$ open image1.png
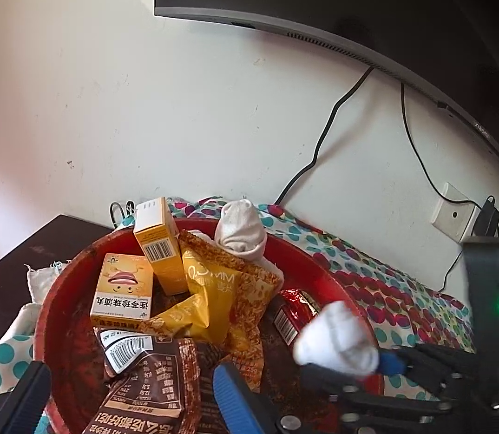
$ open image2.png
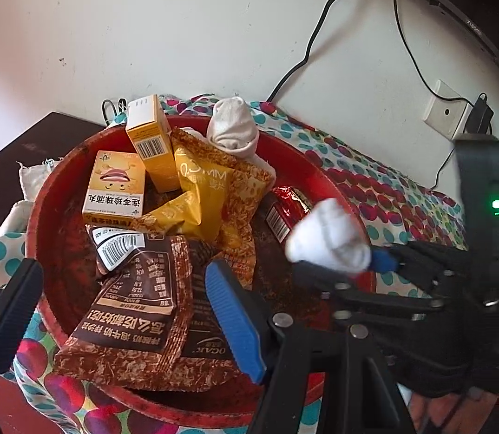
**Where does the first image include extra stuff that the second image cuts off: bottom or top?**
Top

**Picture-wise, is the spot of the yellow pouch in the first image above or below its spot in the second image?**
Below

